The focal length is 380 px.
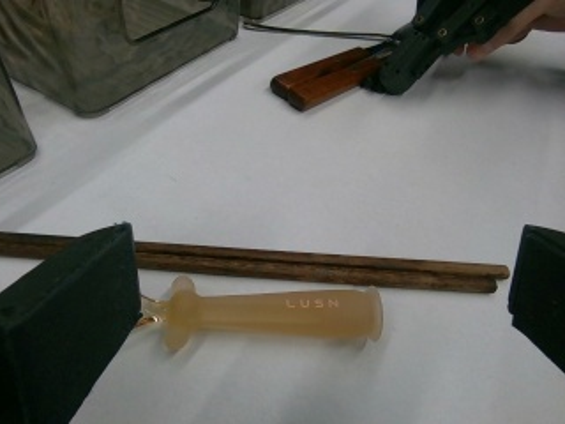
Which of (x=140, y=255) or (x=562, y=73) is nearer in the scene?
(x=140, y=255)

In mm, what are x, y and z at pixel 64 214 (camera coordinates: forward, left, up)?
(172, 97, -1)

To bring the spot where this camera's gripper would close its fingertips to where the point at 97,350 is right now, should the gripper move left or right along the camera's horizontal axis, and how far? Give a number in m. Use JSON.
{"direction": "left", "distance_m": 0.047}

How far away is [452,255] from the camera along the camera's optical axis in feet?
0.621

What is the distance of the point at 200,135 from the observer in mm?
220

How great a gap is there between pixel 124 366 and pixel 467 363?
13.2 cm

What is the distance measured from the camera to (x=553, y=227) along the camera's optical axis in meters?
0.213

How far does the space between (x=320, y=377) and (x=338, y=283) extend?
4.1 cm

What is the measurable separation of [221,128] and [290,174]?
5.2 cm

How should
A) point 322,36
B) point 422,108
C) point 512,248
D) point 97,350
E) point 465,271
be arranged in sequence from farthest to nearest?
point 322,36 > point 422,108 > point 512,248 > point 465,271 > point 97,350

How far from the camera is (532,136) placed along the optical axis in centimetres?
27.1

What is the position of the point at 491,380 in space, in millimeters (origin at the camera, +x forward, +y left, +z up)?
(149, -83, -67)

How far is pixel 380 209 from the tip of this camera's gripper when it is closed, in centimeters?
9.8

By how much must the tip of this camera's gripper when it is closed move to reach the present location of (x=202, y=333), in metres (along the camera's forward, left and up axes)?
(0.033, 0.042, -0.038)

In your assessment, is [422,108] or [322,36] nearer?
[422,108]

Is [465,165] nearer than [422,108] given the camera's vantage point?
Yes

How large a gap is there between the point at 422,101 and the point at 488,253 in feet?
0.441

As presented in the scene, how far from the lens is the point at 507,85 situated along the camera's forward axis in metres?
0.319

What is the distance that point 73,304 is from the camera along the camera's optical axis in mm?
65

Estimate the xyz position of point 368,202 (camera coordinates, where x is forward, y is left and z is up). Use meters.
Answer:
(0.204, -0.046, 0.005)

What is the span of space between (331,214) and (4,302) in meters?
0.153

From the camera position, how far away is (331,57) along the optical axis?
0.280 metres

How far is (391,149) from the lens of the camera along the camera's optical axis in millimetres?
238

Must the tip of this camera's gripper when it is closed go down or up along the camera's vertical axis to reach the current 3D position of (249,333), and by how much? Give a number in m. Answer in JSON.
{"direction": "down", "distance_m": 0.039}

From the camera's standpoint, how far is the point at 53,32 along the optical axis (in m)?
0.181

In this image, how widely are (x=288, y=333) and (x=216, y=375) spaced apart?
30 mm

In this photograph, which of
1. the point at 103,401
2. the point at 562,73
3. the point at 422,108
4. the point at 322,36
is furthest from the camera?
the point at 562,73
